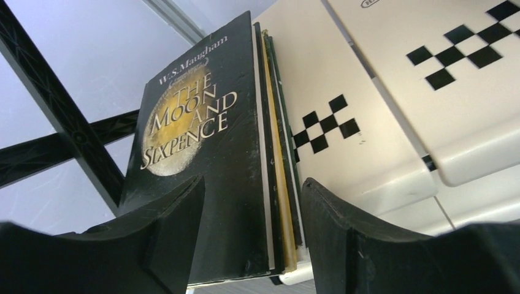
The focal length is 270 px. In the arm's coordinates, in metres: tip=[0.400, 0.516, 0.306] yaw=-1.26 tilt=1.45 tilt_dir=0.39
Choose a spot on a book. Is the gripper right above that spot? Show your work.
Book: at (211, 133)
Going straight down, the gripper lands at: (255, 184)
Offset right in the picture ≈ -0.037 m
Offset up in the picture ≈ 0.049 m
Picture right, in the arm's axes = (cos(yaw), sin(yaw)) = (cos(-1.26), sin(-1.26)) = (0.306, -0.952)
Picture up, in the arm's axes = (-sin(yaw), cos(yaw)) = (0.952, 0.306)
Move = offset right · picture right + offset up · picture up = -0.037 · (0.306, -0.952) + 0.049 · (0.952, 0.306) = (0.035, 0.050) m
New position = tip + move = (0.400, 0.516) + (0.035, 0.050) = (0.435, 0.566) m
Distance to move = √(0.035² + 0.050²) = 0.061 m
Lined up (within 0.02 m)? 0.061 ≥ 0.02, so no
